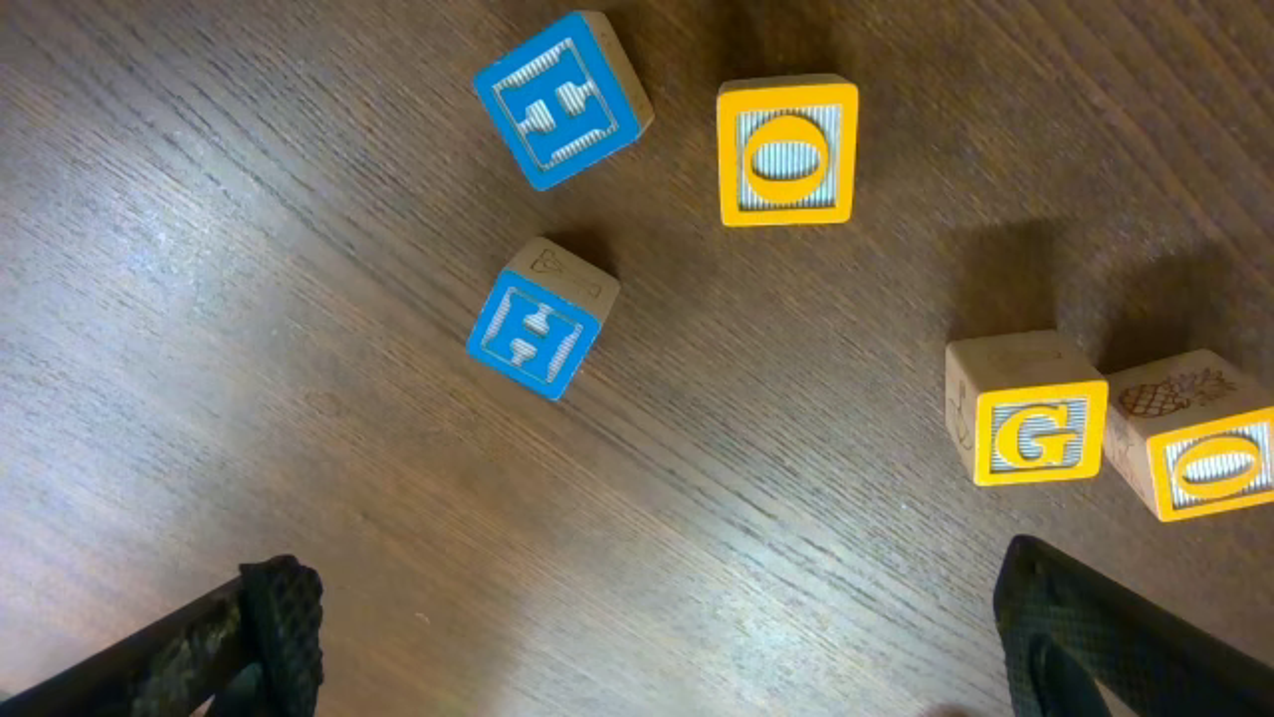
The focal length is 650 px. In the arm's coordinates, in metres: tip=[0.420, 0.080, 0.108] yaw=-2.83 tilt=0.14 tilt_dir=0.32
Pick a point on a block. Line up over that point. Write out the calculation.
Block: pixel (1024, 381)
Where the gripper would land: (688, 306)
Gap right in the picture ≈ 0.088 m
Gap up in the picture ≈ -0.004 m
Picture right, in the arm's axes = (cos(yaw), sin(yaw)) = (cos(-2.83), sin(-2.83)) = (-0.952, -0.307)
Picture up, in the arm's axes = (-sin(yaw), cos(yaw)) = (0.307, -0.952)
Move = gap right * picture right + gap up * picture up = 0.088 * (-0.952, -0.307) + (-0.004) * (0.307, -0.952) = (-0.085, -0.023) m
New position = tip + move = (0.420, 0.080) + (-0.085, -0.023) = (0.335, 0.057) m
Length of the move = sqrt((-0.085)^2 + (-0.023)^2) = 0.088 m
Lined up before the move (within 0.02 m)? 0.088 >= 0.02, so no
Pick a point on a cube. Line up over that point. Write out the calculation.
Cube: pixel (785, 116)
Where the gripper would land: (688, 306)
Gap right in the picture ≈ 0.020 m
Gap up in the picture ≈ 0.058 m
Picture right, in the arm's axes = (cos(yaw), sin(yaw)) = (cos(-2.83), sin(-2.83)) = (-0.952, -0.307)
Picture up, in the arm's axes = (-sin(yaw), cos(yaw)) = (0.307, -0.952)
Move = gap right * picture right + gap up * picture up = 0.020 * (-0.952, -0.307) + 0.058 * (0.307, -0.952) = (-0.001, -0.061) m
New position = tip + move = (0.420, 0.080) + (-0.001, -0.061) = (0.419, 0.019) m
Length of the move = sqrt((-0.001)^2 + (-0.061)^2) = 0.061 m
Lined up before the move (within 0.02 m)? 0.061 >= 0.02, so no
